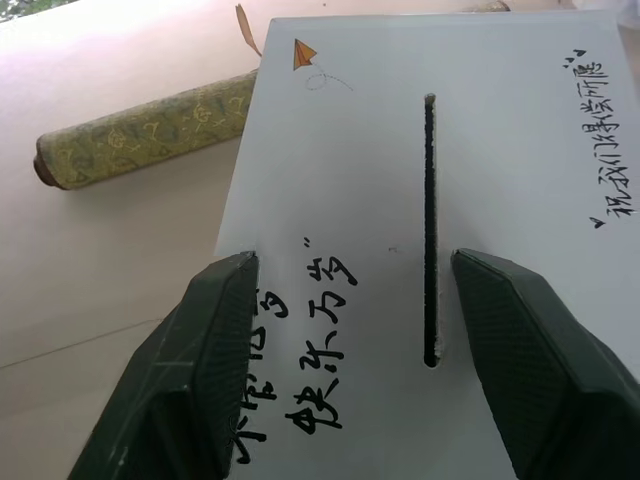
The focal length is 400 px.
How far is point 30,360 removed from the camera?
226mm

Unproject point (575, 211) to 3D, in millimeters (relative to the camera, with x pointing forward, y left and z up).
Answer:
(107, -68, 8)

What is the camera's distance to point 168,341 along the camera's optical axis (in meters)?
0.065

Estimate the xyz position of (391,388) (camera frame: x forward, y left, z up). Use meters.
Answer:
(0.091, -0.016, -0.034)

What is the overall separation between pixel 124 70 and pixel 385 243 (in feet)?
1.052

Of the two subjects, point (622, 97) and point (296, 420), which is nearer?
point (296, 420)

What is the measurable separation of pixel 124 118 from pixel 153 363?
0.839 feet

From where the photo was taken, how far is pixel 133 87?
318 millimetres

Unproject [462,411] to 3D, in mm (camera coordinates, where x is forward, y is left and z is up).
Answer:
(86, -31, -37)

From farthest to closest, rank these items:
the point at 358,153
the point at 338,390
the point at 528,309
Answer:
1. the point at 358,153
2. the point at 338,390
3. the point at 528,309

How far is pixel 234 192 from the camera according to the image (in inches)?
4.64

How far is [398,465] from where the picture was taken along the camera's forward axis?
8.4 cm

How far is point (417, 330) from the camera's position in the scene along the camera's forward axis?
9.6 centimetres

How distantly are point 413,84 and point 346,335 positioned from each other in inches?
3.36

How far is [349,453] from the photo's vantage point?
8.6cm

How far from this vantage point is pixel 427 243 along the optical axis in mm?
106

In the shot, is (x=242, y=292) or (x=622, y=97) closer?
(x=242, y=292)

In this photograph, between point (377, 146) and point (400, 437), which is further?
point (377, 146)

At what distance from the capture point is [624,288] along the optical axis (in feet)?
0.313

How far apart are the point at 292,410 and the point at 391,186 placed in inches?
2.57

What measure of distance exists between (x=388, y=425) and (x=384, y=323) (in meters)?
0.023

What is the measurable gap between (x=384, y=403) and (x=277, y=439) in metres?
0.025

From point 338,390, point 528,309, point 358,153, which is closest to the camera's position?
point 528,309
